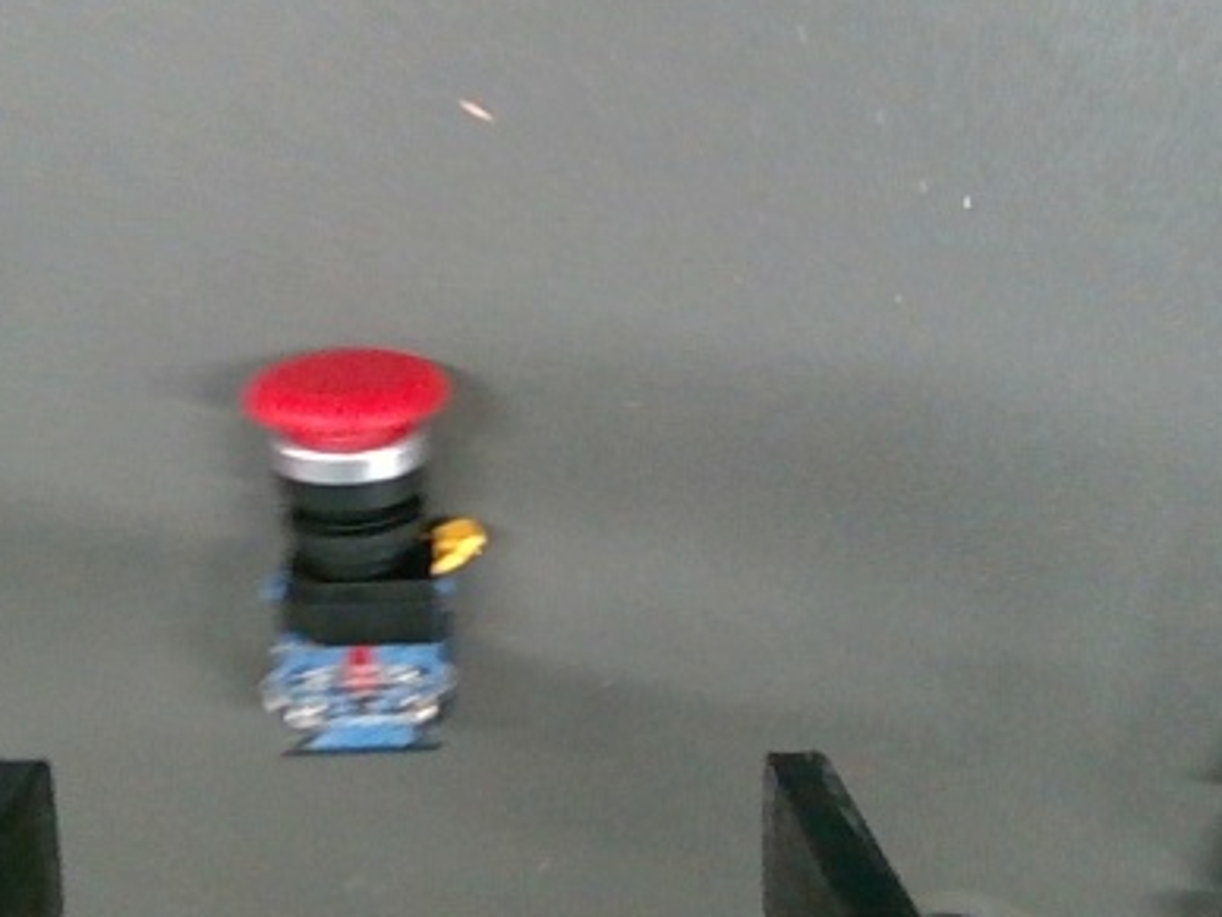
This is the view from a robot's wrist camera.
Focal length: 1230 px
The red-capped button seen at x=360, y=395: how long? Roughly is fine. The estimate for the length of the red-capped button seen at x=360, y=395 is 4 cm.
